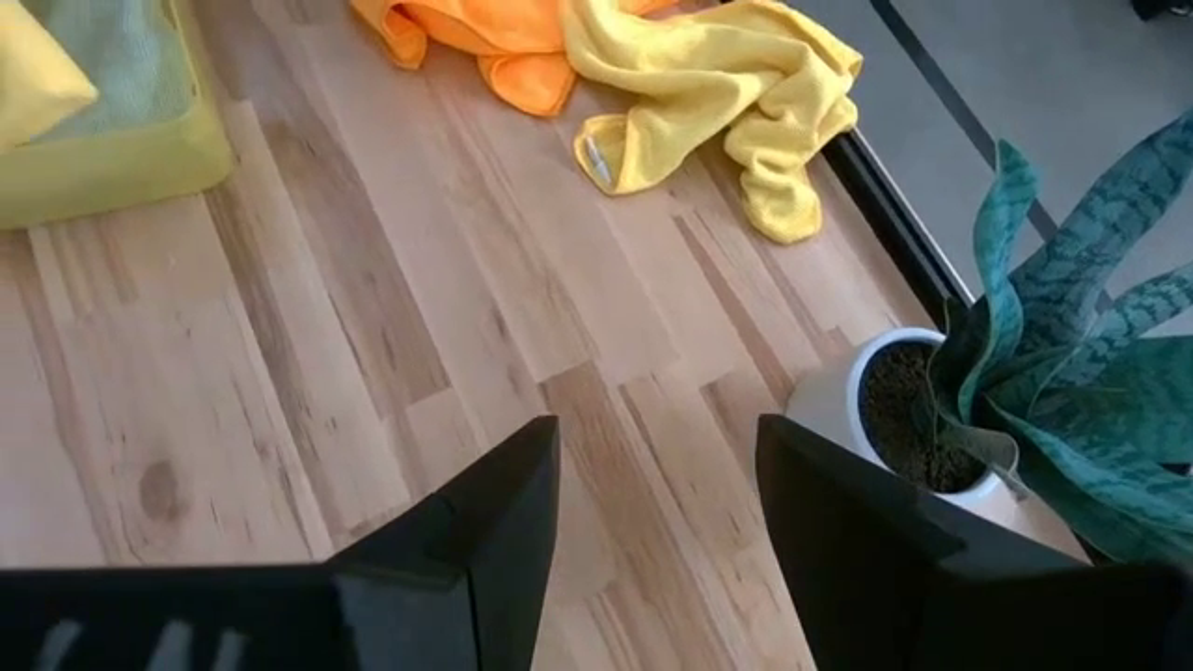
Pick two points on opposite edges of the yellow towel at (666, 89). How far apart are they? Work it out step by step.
Actual span ≈ 19.4 cm
Endpoints: (570, 62), (832, 137)
Apparent span = sqrt((832 - 570)^2 + (137 - 62)^2) = 273 px
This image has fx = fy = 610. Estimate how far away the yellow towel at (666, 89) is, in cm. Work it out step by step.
Distance = focal length * actual span / apparent span = 610 * 19.4 / 273 = 43.3 cm
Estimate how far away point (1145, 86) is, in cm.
201.6
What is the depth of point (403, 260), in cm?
37.0
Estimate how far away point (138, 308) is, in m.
0.331
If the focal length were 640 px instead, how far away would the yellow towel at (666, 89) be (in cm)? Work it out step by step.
Distance = focal length * actual span / apparent span = 640 * 19.4 / 273 = 45.5 cm
